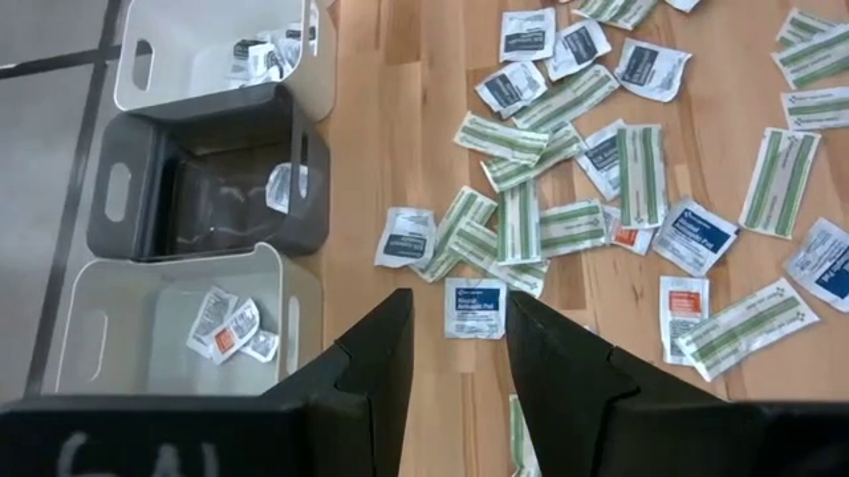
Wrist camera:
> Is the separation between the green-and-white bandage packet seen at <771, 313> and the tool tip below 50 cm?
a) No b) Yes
b)
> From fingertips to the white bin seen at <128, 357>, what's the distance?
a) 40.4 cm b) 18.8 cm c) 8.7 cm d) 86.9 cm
a)
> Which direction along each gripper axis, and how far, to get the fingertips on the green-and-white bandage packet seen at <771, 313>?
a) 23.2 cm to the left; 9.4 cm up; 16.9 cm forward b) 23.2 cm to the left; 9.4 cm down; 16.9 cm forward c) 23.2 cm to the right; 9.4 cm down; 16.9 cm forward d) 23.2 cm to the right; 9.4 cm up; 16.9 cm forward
c)
